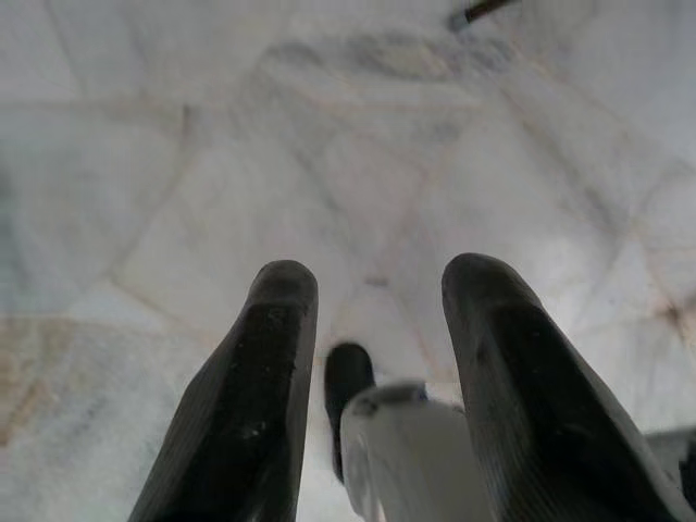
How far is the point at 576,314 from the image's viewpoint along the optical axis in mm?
665

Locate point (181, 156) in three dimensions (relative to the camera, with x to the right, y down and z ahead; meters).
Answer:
(-0.251, -0.154, 0.646)

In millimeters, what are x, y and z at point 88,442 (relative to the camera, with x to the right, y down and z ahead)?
(-361, 247, 601)

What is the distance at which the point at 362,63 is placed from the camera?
0.673 metres

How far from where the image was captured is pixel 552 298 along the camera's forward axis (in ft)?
2.178

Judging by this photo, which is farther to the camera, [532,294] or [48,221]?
[48,221]

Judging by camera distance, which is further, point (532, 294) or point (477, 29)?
point (477, 29)

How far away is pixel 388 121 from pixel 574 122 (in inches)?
11.61

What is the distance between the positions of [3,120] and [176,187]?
0.271m

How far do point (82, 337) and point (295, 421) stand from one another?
66.7cm

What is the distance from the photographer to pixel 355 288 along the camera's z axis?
2.100ft

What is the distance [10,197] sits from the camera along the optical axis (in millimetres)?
628

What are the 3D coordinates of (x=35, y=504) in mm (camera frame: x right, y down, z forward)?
(-424, 325, 591)

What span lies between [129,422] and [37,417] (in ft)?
0.407

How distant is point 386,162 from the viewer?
0.661 metres

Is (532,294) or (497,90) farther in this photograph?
(497,90)

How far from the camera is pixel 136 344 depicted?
61.5cm

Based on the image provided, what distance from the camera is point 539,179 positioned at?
67.7 cm

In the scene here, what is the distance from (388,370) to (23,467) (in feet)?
1.676

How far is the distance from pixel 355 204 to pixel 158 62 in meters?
0.365

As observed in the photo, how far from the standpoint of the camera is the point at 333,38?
67.4 centimetres
